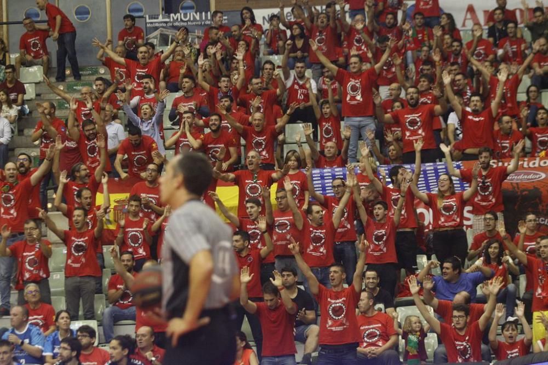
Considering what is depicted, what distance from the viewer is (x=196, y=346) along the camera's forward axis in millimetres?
5383

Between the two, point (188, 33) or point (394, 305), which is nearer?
point (394, 305)

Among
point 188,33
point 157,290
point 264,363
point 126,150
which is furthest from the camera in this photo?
point 188,33

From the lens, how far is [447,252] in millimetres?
13938

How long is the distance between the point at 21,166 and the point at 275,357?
17.9ft

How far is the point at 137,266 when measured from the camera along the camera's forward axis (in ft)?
45.0

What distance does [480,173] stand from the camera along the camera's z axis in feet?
47.8

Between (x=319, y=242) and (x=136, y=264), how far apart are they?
2543 millimetres

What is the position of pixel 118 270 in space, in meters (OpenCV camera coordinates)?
(-2.04, 1.15, 13.09)

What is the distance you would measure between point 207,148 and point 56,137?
2410 mm

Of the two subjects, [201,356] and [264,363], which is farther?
[264,363]

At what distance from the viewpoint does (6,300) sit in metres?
13.9

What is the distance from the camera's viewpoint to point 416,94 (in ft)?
53.0

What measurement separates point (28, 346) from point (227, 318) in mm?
7438

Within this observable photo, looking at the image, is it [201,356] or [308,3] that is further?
[308,3]

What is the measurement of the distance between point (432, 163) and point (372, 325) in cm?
409

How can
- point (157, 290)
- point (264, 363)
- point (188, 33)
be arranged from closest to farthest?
point (157, 290)
point (264, 363)
point (188, 33)

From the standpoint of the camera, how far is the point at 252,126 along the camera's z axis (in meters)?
15.9

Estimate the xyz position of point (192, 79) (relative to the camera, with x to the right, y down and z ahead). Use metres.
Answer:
(-1.40, -1.76, 17.05)

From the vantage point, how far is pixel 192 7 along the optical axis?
23.1m

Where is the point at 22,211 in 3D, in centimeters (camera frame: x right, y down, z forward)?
(-369, 43, 1471)

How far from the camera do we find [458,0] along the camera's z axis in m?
20.8

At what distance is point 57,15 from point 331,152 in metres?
7.40
